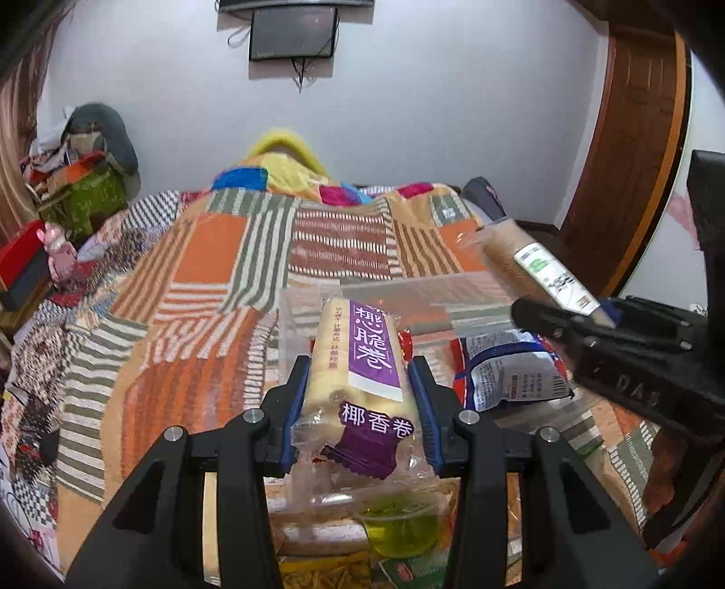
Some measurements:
[INFO] the point at [601, 339] depth value: 80 millimetres
[INFO] the point at [422, 393] depth value: 91 millimetres
[INFO] the point at [443, 401] depth value: 85 millimetres
[INFO] the point at [154, 309] depth value: 355 millimetres
[INFO] the point at [344, 230] depth value: 511 millimetres
[INFO] the point at [198, 262] depth value: 437 millimetres
[INFO] the point at [513, 340] camera distance: 212 millimetres
[INFO] dist the point at [422, 393] to the point at [198, 262]: 479 millimetres
